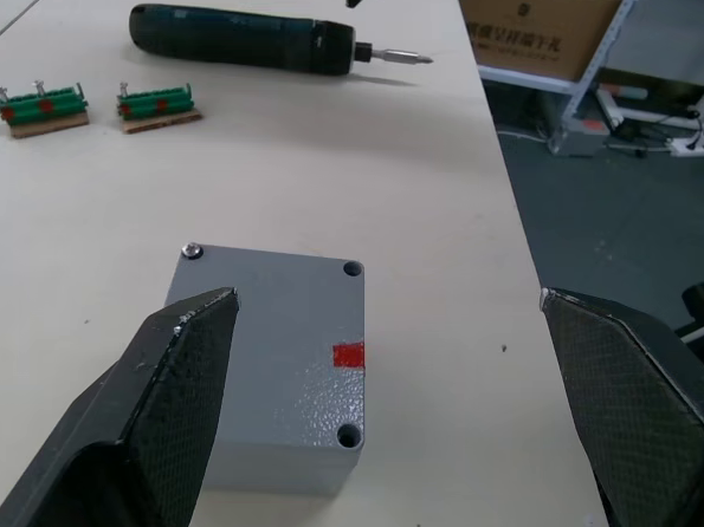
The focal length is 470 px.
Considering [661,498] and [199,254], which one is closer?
[661,498]

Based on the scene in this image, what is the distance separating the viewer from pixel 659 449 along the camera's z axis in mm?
64

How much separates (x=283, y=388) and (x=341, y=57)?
28.2 cm

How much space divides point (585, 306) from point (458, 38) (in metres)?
0.429

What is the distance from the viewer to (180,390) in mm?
69

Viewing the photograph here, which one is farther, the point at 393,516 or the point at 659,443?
the point at 393,516

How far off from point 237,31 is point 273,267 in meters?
0.239

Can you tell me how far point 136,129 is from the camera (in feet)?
0.987

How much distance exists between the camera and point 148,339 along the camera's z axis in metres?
0.071

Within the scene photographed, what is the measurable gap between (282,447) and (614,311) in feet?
0.327

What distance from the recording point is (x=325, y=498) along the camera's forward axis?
0.177 metres

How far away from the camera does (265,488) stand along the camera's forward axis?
0.566 ft

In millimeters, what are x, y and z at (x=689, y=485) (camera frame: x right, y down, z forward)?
(43, 28, 59)

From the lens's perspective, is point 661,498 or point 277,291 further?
point 277,291

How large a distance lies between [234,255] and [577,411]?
0.430 ft

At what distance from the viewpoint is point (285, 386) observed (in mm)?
150

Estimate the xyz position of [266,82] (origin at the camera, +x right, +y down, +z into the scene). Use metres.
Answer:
(-0.065, -0.139, 0.355)

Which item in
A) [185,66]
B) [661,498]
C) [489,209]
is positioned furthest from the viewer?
[185,66]

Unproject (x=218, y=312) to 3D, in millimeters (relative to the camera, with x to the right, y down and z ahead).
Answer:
(-26, 9, 89)

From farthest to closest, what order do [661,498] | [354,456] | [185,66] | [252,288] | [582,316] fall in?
1. [185,66]
2. [252,288]
3. [354,456]
4. [582,316]
5. [661,498]

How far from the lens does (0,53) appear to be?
34.2 centimetres

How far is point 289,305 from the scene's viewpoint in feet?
0.554

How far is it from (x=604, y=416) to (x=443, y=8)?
51.3 cm
